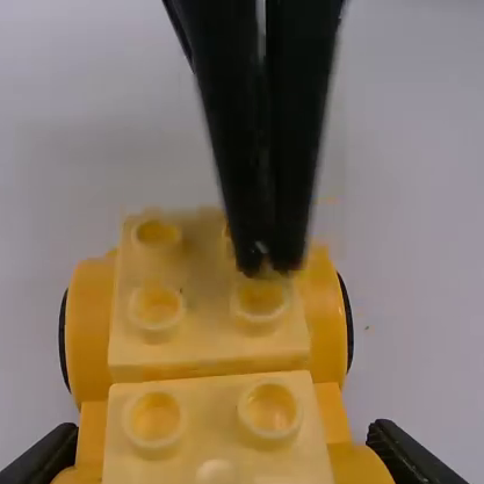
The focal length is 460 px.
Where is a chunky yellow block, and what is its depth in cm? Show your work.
Pixel: (218, 463)
Edge pixels: (103, 464), (330, 464)
Span in pixels = 330 - 103 = 227 px
True span ≈ 3.2 cm
Distance from the camera = focal length * true span / span in pixels = 460 * 3.2 / 227 = 6.5 cm
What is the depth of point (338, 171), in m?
0.163
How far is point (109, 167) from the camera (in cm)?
16.3
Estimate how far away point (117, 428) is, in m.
0.067
